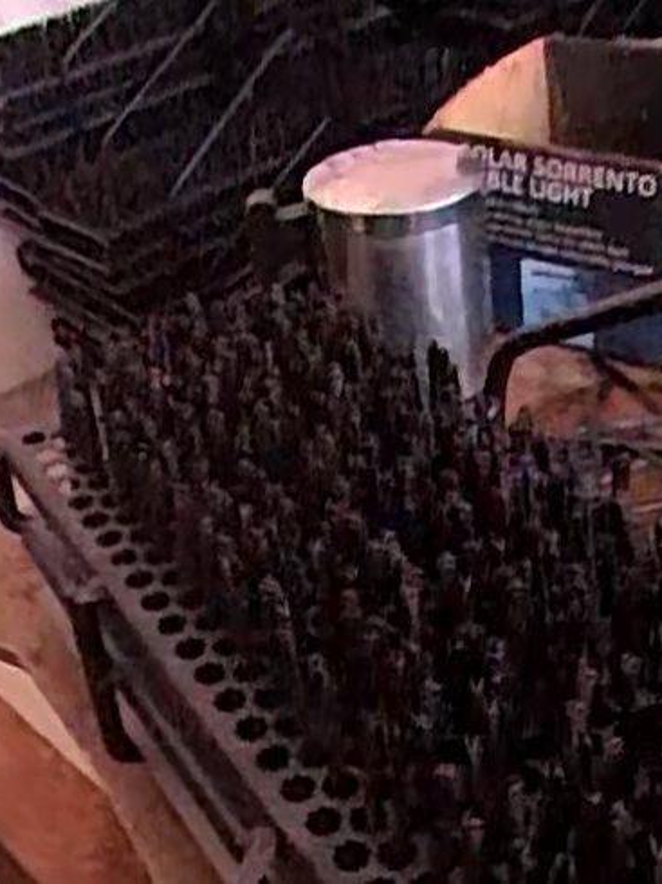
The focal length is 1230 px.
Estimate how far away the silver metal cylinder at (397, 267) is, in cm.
58.0
